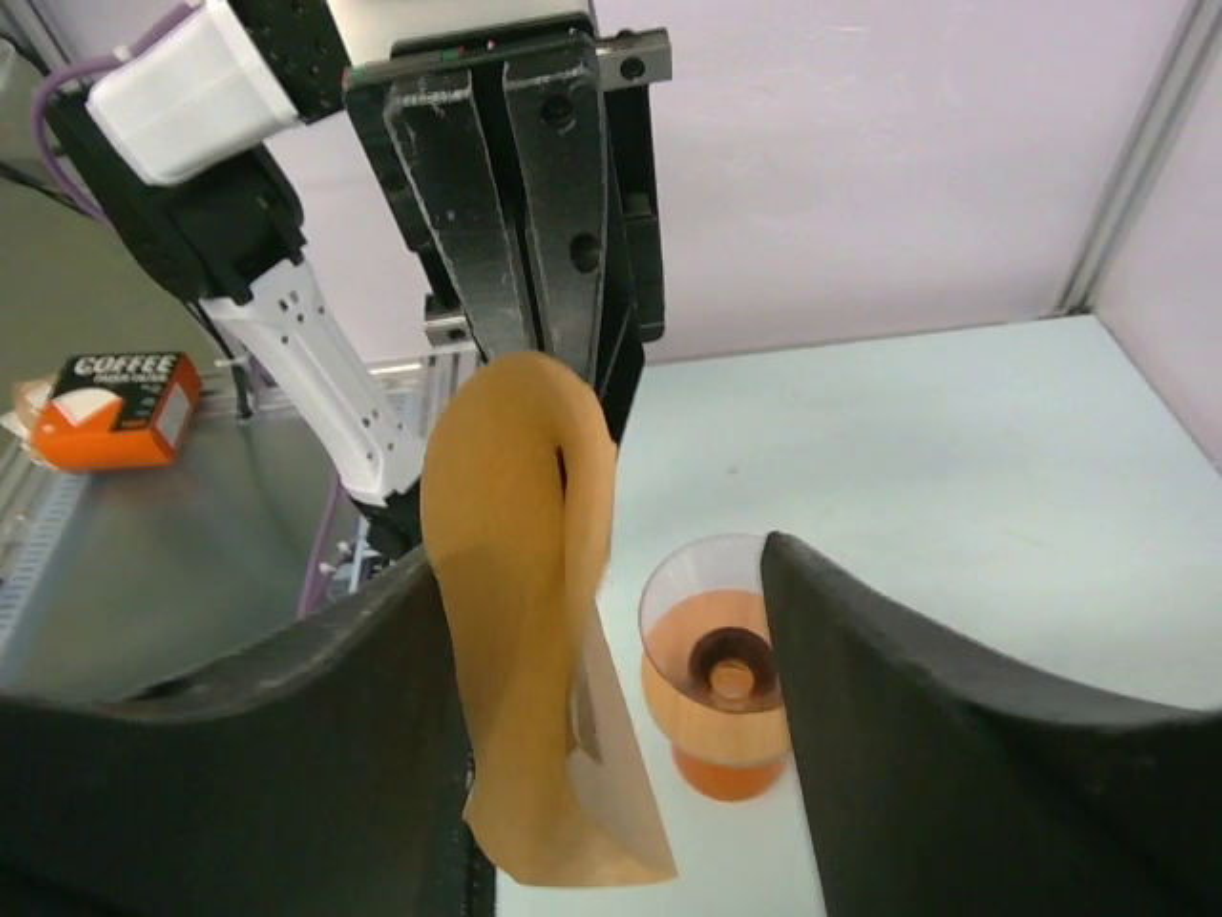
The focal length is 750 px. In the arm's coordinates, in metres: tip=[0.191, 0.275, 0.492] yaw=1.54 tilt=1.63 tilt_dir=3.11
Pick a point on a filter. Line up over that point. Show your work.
Filter: at (516, 629)
Going straight down, the gripper lands at: (613, 547)
Offset right in the image ≈ -0.016 m
Offset up in the image ≈ -0.023 m
Image right, in the arm's axes = (cos(yaw), sin(yaw)) = (cos(1.54), sin(1.54)) = (0.031, 1.000)
Image up, in the arm's axes = (-sin(yaw), cos(yaw)) = (-1.000, 0.031)
Move = offset right * image right + offset up * image up = -0.016 * (0.031, 1.000) + (-0.023) * (-1.000, 0.031) = (0.023, -0.017) m
New position = tip + move = (0.191, 0.275) + (0.023, -0.017) = (0.214, 0.258) m
Distance to move = sqrt(0.023^2 + (-0.017)^2) = 0.029 m
Lined up before moving (within 0.02 m)? 0.029 >= 0.02, so no
